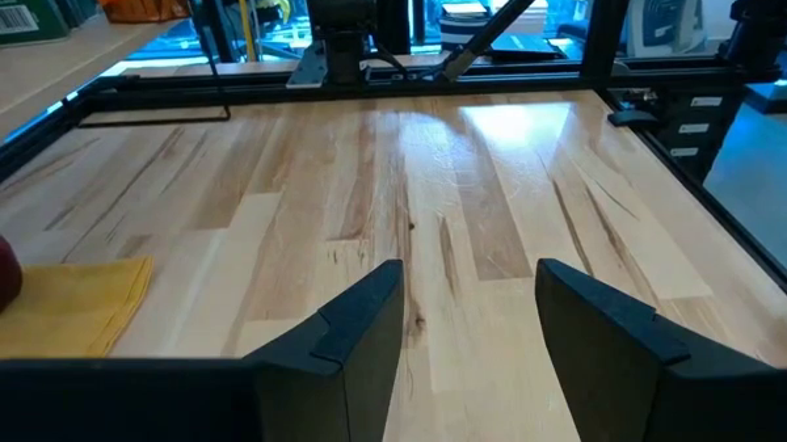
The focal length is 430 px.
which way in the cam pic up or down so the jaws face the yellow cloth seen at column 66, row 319 Down.
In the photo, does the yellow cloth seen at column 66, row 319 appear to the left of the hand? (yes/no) Yes.
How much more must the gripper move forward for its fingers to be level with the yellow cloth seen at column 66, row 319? 6.3 inches.
